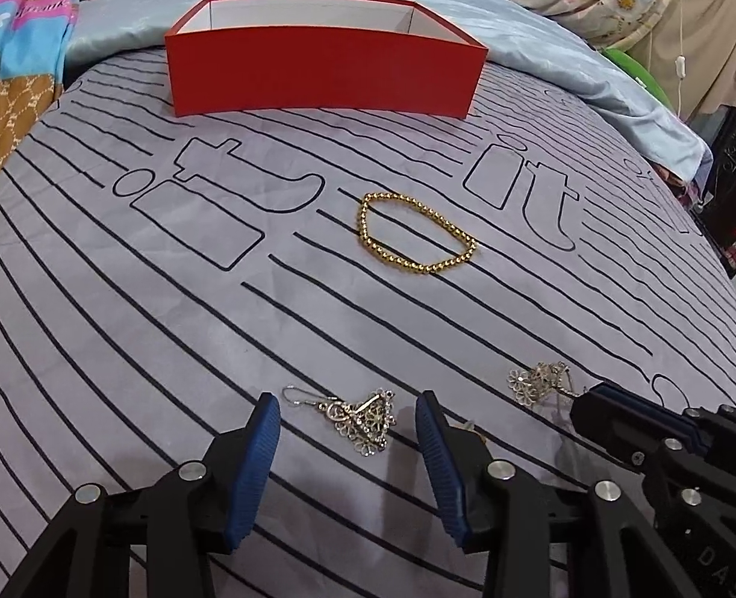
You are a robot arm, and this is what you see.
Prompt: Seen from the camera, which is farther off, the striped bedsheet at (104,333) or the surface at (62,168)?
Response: The surface at (62,168), by depth.

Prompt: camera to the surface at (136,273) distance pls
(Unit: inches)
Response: 5.6 in or so.

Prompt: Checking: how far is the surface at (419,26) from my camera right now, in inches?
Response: 12.6 in.

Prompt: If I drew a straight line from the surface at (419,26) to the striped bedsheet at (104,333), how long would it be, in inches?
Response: Approximately 15.9 in.

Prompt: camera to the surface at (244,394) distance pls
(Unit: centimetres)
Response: 12.6 cm.

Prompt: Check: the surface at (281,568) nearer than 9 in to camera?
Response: Yes

